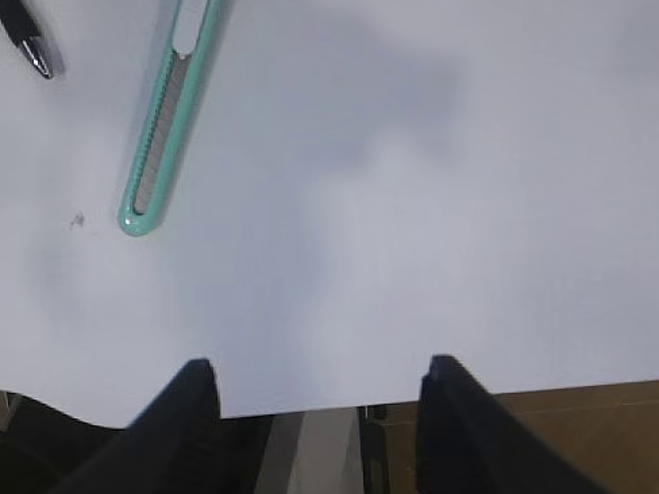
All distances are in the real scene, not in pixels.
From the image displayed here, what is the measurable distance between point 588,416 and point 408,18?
1.073 meters

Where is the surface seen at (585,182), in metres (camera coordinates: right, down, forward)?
(0.104, -0.026, 0.271)

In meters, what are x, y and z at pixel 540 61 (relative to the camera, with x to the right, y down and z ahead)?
(0.083, -0.073, 0.263)

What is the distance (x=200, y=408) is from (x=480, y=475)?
42 millimetres

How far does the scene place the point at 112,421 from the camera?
30.6 cm

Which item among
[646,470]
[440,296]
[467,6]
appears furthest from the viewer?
[646,470]

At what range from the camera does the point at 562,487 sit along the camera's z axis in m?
0.078

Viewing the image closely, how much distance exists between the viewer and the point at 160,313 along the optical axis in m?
0.294

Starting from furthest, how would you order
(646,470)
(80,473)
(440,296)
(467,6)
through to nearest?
(646,470) → (440,296) → (467,6) → (80,473)

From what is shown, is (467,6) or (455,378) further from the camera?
(467,6)

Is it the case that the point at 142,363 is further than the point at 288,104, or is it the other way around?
the point at 142,363

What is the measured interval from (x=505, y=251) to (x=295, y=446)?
569 mm

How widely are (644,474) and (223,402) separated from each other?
3.704 ft

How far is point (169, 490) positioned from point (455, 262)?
8.31 inches

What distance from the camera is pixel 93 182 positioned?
28.4 centimetres

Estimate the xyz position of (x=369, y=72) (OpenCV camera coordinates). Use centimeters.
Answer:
(1.6, -7.1, 26.7)

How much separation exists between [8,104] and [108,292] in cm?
8.9

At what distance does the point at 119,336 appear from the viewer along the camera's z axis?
0.297 m

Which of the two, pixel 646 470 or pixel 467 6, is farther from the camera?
pixel 646 470

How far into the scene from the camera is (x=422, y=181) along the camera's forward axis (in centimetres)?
27.5

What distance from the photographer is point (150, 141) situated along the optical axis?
272 mm

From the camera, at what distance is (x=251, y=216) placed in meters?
0.283

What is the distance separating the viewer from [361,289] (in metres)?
0.286
